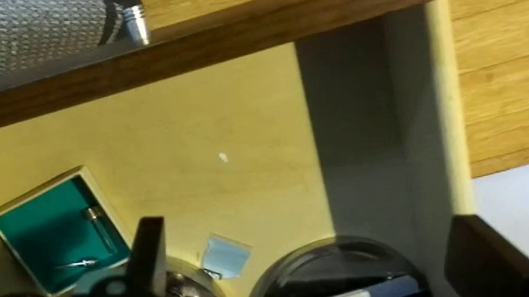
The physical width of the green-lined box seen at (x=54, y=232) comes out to 6.8 centimetres.
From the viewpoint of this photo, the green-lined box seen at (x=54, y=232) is 36.1 centimetres away.
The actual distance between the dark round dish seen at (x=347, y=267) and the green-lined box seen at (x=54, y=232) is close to 20.9 centimetres.
